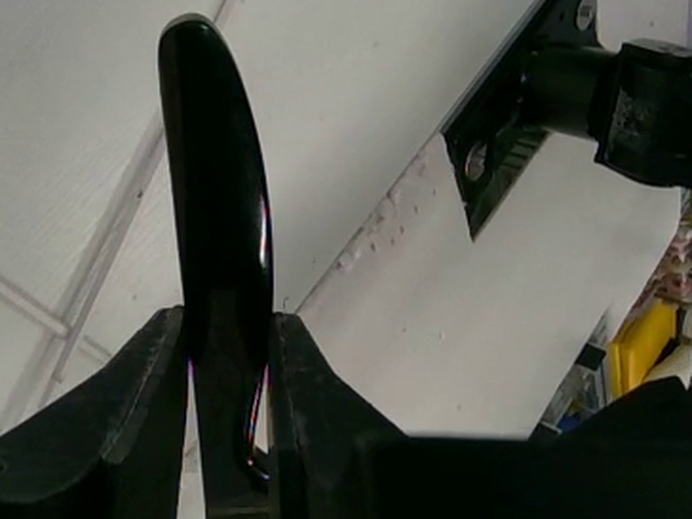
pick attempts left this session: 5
Tell me the distance between the camera and the point at [326, 206]. (in cm) Answer: 42.5
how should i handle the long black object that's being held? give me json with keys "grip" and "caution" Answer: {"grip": "hold it firmly on both sides so the smooth surface doesn't slip", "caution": "move it slowly and keep it clear of the black bracket"}
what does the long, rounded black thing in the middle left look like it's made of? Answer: smooth, shiny plastic
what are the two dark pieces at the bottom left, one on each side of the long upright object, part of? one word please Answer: gripper
Out of the point at [487, 225] and the knife seen at [215, 185], which is closer in? Answer: knife seen at [215, 185]
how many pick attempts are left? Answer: there are 5 pick attempts left this session.
